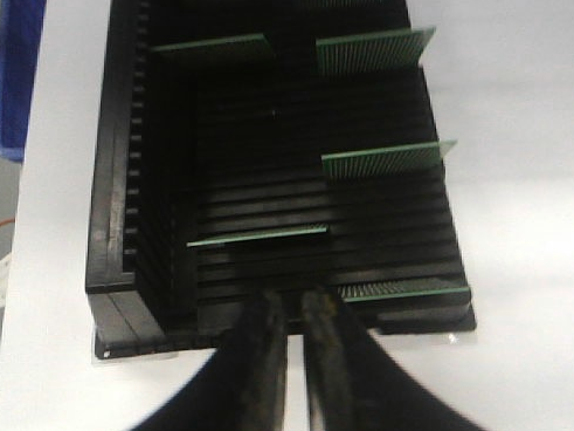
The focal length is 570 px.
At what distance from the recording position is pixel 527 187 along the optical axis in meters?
0.353

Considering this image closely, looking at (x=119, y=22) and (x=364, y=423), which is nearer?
(x=364, y=423)

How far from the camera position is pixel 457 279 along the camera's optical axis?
0.296 metres

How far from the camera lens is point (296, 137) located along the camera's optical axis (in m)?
0.334

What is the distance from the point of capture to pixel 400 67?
350mm

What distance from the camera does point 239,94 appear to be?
34.8cm

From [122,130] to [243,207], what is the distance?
0.085 metres

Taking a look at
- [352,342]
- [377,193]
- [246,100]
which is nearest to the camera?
[352,342]

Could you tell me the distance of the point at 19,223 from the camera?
1.139 ft

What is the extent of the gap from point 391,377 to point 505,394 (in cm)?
25.2

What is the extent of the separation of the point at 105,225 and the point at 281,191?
0.358 feet

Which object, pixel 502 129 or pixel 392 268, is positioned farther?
pixel 502 129

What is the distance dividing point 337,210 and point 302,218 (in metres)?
0.020

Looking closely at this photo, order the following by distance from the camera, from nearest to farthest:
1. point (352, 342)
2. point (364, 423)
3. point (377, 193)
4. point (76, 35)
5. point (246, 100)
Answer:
1. point (364, 423)
2. point (352, 342)
3. point (377, 193)
4. point (246, 100)
5. point (76, 35)

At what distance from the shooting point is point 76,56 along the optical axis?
1.286 feet

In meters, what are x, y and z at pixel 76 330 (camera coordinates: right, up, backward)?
(-0.116, -0.063, -0.321)

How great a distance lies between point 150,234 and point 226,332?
0.068 m

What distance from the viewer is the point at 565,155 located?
0.362 metres

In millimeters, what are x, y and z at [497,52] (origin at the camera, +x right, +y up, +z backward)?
(146, 113, -395)

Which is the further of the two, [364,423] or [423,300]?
[423,300]

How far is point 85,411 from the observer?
0.304 m

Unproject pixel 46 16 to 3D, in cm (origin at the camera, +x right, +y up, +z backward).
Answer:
(-17.0, 14.0, -40.5)
